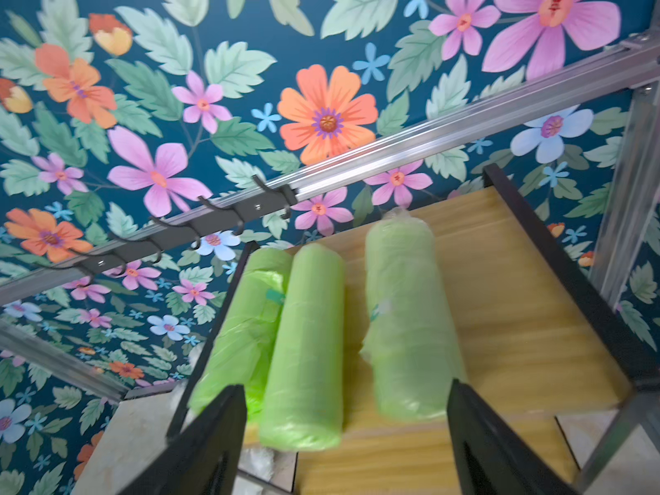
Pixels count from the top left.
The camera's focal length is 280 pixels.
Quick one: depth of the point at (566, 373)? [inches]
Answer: 6.1 in
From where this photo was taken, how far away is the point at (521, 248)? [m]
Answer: 0.219 m
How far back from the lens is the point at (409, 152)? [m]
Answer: 0.327 m
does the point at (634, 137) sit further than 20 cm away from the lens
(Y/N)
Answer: Y
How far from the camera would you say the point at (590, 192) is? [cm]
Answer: 37.7 cm
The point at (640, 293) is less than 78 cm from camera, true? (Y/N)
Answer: Y
